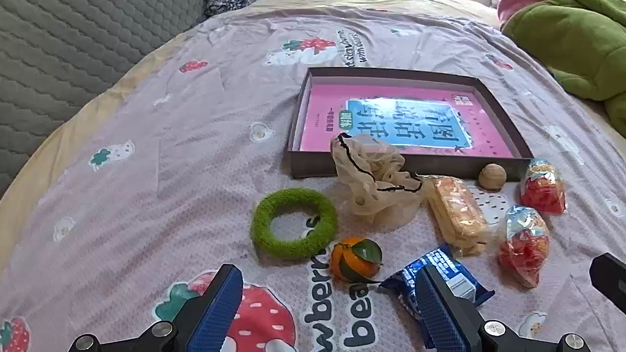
Q: For the tangerine to end up at the walnut, does it shift right or left?
A: right
Q: which way does the cracker pack at (458,215) move in the image to get to the blue snack pack at (457,275), up or down?
A: down
Q: one word, left or right: which side of the cracker pack at (458,215) is the tangerine on in the picture?
A: left
Q: If someone dragged the blue snack pack at (457,275) to the walnut, would that drag bring the object closer to the camera or farther from it?
A: farther
Q: Tell me whether the dark shallow box at (463,165) needs to go down or up in the image to reach the blue snack pack at (457,275).
A: down
